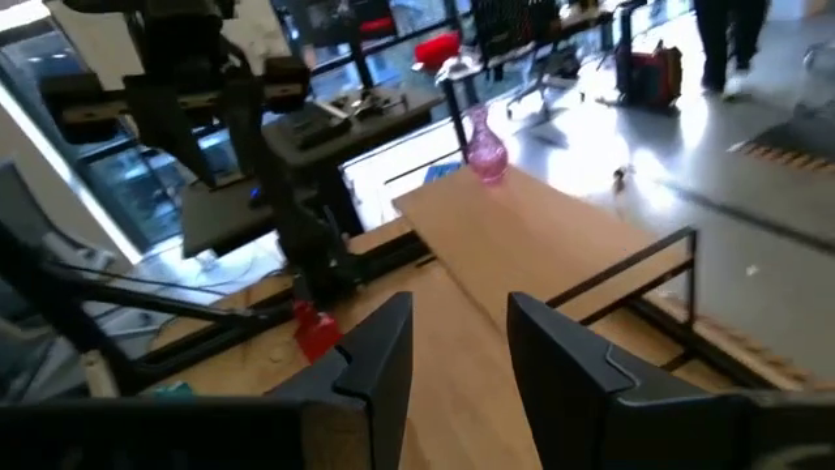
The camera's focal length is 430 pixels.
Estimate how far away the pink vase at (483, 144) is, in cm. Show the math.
True span ≈ 5.1 cm
Opposite edges: (468, 152), (498, 138)
Apparent span = √((498 - 468)² + (152 - 138)²) = 33 px
Depth = focal length × true span / apparent span = 430 × 5.1 / 33 = 66.5 cm
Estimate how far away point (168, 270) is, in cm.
294.3
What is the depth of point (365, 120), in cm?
116.8
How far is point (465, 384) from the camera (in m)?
0.542
